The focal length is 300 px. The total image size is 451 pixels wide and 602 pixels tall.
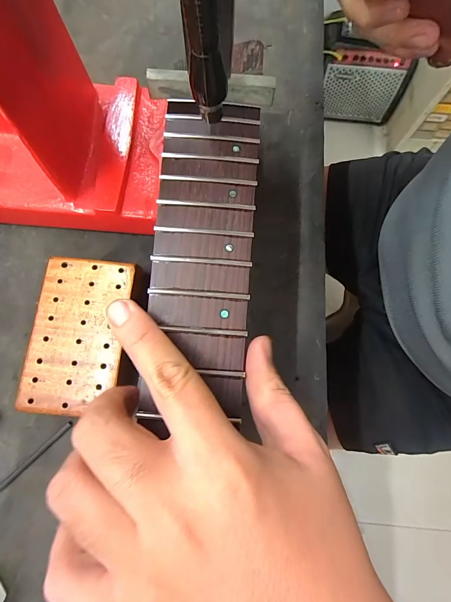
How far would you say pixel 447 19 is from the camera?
21.1cm

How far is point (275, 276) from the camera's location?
0.27 meters

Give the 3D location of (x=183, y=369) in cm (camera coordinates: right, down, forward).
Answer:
(-1.9, 3.2, 13.8)

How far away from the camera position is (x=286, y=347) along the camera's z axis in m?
0.26

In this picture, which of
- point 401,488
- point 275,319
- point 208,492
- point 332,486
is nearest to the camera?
point 208,492

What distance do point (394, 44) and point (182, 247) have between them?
0.23 meters

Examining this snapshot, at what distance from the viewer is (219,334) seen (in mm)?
169

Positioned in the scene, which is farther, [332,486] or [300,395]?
[300,395]

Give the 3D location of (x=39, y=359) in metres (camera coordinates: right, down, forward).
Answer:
(-0.142, 0.045, 0.227)

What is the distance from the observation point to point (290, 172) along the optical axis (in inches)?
11.63

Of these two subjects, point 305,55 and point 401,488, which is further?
point 401,488

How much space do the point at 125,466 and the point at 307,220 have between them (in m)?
0.25

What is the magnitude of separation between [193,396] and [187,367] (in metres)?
0.01

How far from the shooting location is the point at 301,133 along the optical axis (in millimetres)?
310

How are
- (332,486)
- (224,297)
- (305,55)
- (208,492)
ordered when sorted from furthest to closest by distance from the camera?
(305,55) > (224,297) > (332,486) > (208,492)

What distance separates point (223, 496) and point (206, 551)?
0.02m

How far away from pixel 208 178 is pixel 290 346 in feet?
0.50

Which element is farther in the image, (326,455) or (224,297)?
(224,297)

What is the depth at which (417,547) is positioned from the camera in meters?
0.89

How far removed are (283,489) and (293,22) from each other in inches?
18.10

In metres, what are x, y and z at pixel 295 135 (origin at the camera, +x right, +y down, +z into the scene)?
(0.073, -0.173, 0.310)

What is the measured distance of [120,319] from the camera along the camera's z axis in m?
0.15

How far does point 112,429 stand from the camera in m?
0.12
